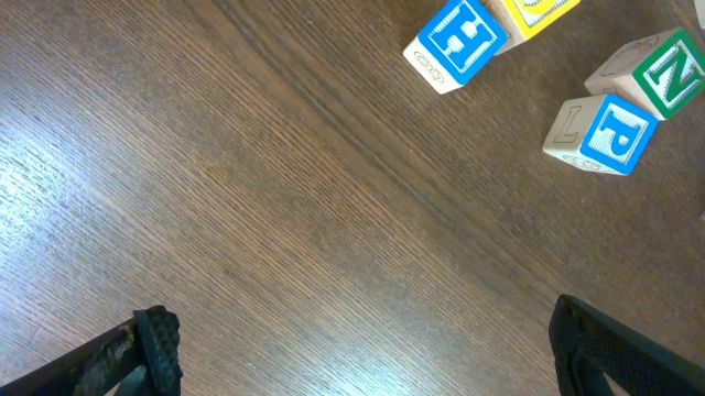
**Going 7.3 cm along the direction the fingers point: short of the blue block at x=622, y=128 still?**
yes

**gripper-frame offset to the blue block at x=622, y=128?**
Using the gripper's own axes, the move from the fingertips to the blue block at x=622, y=128 is 127 mm right, 29 mm up and 94 mm forward.

